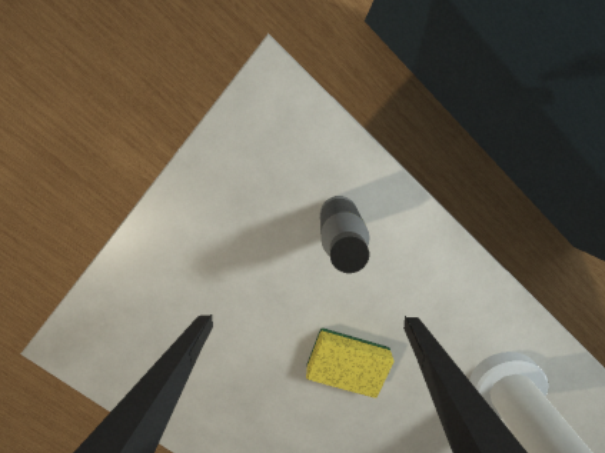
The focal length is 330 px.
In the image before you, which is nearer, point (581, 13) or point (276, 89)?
point (276, 89)

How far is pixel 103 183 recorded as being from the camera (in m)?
1.191

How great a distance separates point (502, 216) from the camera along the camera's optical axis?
116.9 centimetres

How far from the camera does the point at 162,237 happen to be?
0.386 m

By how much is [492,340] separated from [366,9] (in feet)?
3.287

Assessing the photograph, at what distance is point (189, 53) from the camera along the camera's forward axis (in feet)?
3.475

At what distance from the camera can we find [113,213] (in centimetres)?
122.2

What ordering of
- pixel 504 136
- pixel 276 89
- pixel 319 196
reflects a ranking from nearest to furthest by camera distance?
pixel 276 89 < pixel 319 196 < pixel 504 136

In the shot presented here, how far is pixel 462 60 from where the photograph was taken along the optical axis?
742 mm

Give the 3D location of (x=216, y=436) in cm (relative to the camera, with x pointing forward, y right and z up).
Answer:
(46.9, -12.2, -29.8)

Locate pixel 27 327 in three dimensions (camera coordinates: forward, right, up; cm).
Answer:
(137.8, -112.9, -41.6)

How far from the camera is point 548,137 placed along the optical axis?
0.720 m

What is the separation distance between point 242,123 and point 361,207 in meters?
0.156

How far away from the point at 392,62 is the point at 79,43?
0.994 metres

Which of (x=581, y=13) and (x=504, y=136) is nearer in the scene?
(x=581, y=13)

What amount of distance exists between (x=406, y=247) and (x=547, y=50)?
0.424 m

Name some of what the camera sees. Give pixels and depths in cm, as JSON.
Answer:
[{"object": "sponge", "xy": [349, 363], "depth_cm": 39.4}, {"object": "bottle", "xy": [343, 226], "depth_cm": 26.7}]

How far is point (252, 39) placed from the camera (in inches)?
40.95
